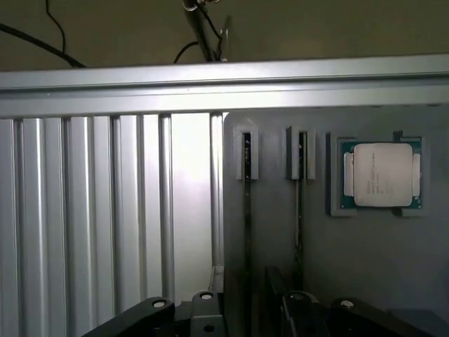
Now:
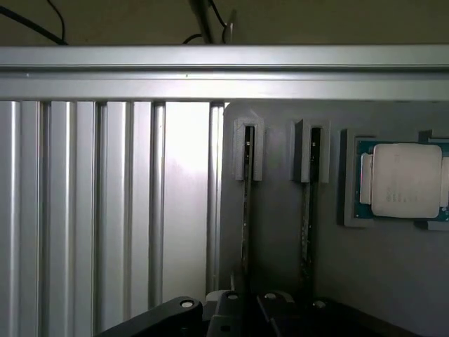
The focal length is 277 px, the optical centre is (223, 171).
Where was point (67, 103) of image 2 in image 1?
[85, 118]
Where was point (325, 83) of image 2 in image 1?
[310, 93]
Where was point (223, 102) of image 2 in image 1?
[221, 112]
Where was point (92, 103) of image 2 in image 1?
[107, 117]
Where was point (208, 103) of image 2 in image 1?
[208, 113]
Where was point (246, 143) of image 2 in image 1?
[244, 147]
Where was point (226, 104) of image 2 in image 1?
[224, 114]
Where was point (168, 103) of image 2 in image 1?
[173, 115]
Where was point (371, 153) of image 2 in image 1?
[352, 152]
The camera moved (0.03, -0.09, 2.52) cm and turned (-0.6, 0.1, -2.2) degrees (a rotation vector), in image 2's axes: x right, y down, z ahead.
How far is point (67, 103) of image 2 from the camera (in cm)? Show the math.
In image 1: (85, 118)
Lens distortion: small
With the camera's turn undone = (85, 118) rotated by (0.6, -0.1, 2.2) degrees = (86, 110)
Disparity in x = 86 - 67 = 19 px
Pixels from centre = 86 - 223 = -137 px
Depth = (focal length · move right - pixels from centre · move ahead) / disparity = (277 · 0.03 - (-137) · 2.52) / 19 = (8.31 - (-345.24)) / 19 = 353.55 / 19 = 18.6 cm
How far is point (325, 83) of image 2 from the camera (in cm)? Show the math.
In image 1: (310, 93)
Lens distortion: small
With the camera's turn undone = (310, 93) rotated by (0.6, -0.1, 2.2) degrees = (313, 93)
Disparity in x = 313 - 325 = -12 px
Pixels from centre = 313 - 223 = 90 px
Depth = (focal length · move right - pixels from centre · move ahead) / disparity = (277 · 0.03 - 90 · 2.52) / (-12) = (8.31 - 226.8) / (-12) = -218.49 / (-12) = 18.2 cm
